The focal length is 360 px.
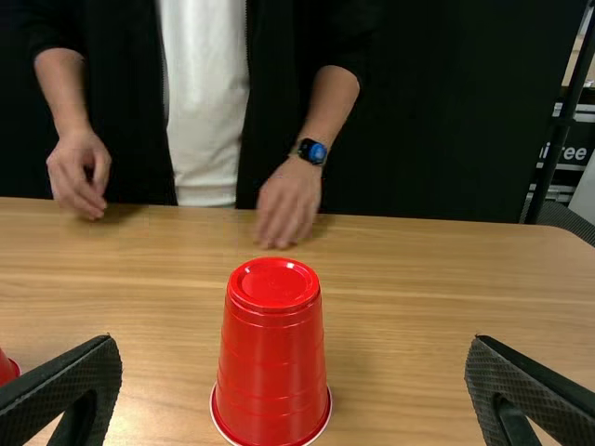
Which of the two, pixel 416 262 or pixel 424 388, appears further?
pixel 416 262

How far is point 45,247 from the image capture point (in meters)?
0.497

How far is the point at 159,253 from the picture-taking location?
1.622 feet

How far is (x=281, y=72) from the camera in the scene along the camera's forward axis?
0.570 m

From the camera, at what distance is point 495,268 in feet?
1.605

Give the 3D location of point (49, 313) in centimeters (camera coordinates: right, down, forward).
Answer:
(-25.4, 9.4, 37.5)

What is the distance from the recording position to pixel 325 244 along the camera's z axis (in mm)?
534

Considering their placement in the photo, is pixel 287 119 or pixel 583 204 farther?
pixel 583 204

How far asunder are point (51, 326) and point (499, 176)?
34.40 inches

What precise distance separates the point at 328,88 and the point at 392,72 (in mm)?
210

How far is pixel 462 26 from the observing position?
2.287 ft

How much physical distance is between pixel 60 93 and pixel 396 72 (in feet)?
1.997

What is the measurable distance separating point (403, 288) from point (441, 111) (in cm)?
47.9

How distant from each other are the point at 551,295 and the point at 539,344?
106mm

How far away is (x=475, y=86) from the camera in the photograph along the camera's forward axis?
2.414 ft

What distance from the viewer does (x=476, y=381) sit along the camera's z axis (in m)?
0.089

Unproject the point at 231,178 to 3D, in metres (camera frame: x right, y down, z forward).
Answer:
(-0.109, -0.083, 0.652)

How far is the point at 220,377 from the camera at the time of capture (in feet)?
0.836

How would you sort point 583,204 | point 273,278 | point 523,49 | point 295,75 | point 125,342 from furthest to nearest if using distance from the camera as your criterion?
1. point 583,204
2. point 523,49
3. point 295,75
4. point 125,342
5. point 273,278

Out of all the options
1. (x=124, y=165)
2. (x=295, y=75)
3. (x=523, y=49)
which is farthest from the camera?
(x=523, y=49)

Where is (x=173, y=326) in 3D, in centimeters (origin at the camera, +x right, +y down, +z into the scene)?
(-12.0, 10.4, 36.6)

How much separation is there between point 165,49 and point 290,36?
0.195 metres

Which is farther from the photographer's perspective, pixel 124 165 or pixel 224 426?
pixel 124 165
